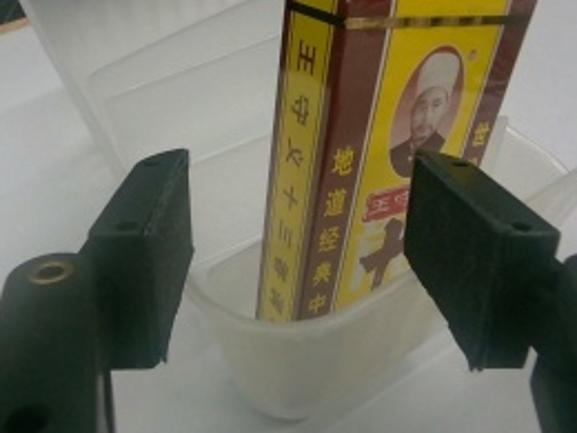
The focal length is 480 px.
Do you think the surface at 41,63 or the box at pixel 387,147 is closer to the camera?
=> The closer one is the box at pixel 387,147.
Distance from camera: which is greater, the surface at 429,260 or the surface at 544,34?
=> That's the surface at 544,34.
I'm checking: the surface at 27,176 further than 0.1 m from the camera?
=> yep
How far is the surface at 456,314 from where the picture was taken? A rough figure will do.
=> 0.09 m or so.
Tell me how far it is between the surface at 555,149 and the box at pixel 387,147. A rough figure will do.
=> Best guess: 0.19 m.
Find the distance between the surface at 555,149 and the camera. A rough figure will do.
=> 0.26 m from the camera.
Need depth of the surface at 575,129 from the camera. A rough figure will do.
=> Roughly 0.27 m from the viewpoint.
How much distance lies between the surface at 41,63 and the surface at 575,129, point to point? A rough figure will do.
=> roughly 0.35 m
